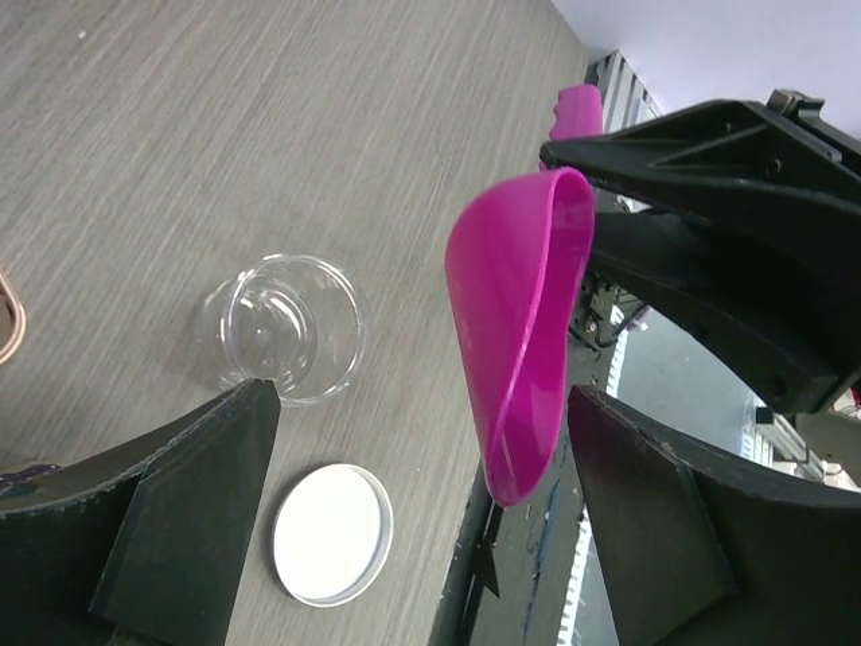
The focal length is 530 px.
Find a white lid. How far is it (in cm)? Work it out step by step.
Pixel: (332, 524)
Edges: (332, 466), (332, 606)
Span in the image = 606 − 466 = 140 px
Actual span ≈ 8.6 cm
Depth = focal length × actual span / span in the image = 530 × 8.6 / 140 = 32.6 cm
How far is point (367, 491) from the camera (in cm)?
35.7
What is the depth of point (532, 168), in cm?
53.1
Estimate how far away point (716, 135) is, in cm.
20.7
